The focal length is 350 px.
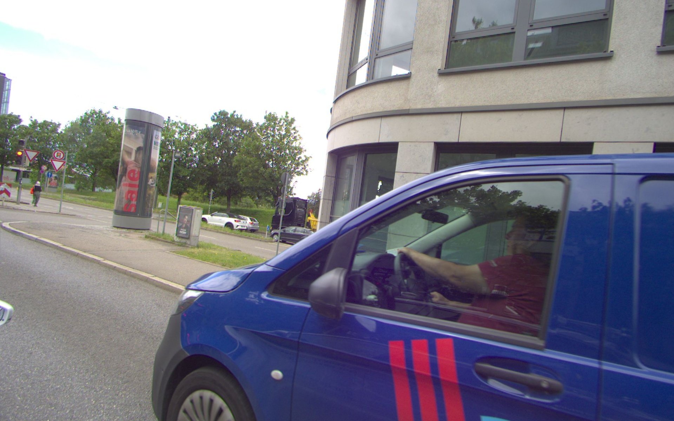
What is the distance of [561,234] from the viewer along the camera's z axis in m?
1.53

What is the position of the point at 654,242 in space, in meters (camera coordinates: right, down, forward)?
(0.97, 0.07, 1.06)

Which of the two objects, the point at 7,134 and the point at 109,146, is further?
the point at 7,134

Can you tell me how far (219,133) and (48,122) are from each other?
28.2 metres

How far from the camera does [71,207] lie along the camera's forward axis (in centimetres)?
2655

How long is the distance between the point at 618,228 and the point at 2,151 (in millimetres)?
67304

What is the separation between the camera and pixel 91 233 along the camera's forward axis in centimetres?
1149

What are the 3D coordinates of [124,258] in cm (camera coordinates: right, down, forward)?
(-460, 80, 743)

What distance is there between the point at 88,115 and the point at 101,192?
12942 millimetres

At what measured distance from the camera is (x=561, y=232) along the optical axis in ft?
4.82

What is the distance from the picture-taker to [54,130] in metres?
48.1

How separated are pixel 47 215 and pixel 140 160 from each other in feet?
30.3

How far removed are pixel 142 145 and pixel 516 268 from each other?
16.0 m

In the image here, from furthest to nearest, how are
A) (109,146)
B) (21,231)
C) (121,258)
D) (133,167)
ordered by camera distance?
(109,146) > (133,167) > (21,231) > (121,258)

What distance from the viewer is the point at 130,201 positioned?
14288mm

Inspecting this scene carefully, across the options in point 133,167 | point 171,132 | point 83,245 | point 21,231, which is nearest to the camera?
point 83,245

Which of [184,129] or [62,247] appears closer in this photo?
[62,247]

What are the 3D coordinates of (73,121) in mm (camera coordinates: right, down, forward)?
(-40156, -14334, 52483)

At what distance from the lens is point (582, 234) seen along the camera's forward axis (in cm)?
141

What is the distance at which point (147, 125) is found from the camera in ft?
47.2

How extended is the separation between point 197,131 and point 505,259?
140 ft

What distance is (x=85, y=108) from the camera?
5601 cm

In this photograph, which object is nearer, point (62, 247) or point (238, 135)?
point (62, 247)
